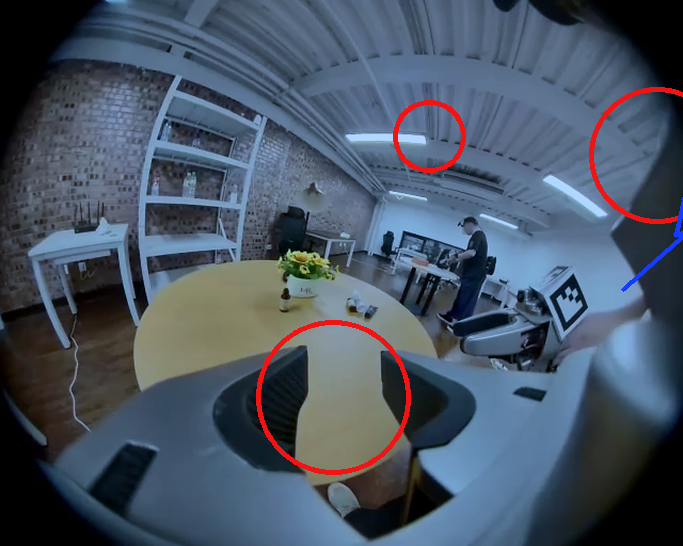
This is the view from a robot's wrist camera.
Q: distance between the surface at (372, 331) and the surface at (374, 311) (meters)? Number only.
0.13
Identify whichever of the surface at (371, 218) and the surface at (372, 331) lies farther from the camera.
surface at (371, 218)
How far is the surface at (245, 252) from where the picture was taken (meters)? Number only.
2.30
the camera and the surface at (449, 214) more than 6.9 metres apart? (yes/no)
No
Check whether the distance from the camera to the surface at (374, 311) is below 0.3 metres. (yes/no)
No
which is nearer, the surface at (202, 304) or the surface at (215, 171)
surface at (202, 304)
